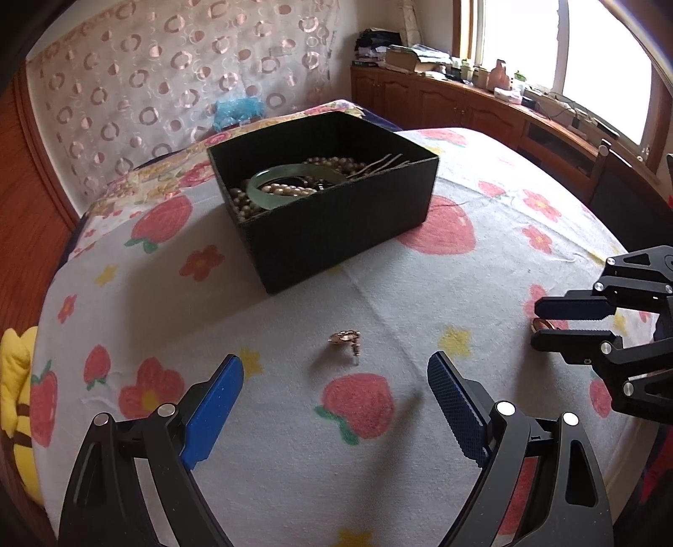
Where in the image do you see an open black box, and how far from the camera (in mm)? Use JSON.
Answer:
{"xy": [337, 236], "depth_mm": 144}

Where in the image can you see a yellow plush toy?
[17,379]

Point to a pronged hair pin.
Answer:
(390, 160)

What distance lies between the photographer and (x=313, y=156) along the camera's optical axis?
0.226m

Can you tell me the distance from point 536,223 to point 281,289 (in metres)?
0.239

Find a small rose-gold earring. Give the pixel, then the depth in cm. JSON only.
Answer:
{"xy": [346, 337], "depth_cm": 12.6}

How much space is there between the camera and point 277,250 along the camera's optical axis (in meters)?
0.128

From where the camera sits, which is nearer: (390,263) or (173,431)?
(173,431)

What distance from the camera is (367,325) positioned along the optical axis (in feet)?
0.452

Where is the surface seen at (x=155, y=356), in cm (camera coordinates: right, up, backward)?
(-11.2, -4.3, -12.7)

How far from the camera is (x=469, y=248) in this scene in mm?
170

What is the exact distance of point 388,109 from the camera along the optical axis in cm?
153.9

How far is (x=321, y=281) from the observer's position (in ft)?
0.515

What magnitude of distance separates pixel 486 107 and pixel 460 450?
145.6 centimetres

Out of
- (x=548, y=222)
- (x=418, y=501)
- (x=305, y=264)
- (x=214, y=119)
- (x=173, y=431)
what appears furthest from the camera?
(x=214, y=119)

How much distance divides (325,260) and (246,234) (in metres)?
0.056

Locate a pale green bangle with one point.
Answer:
(295, 185)

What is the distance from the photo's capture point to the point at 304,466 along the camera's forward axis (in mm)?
95

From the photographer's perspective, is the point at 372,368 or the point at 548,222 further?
the point at 548,222

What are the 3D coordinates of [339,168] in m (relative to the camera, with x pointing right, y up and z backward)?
(0.003, 0.100, -0.204)

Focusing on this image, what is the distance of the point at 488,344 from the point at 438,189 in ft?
0.500

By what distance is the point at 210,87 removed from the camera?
1.269 metres
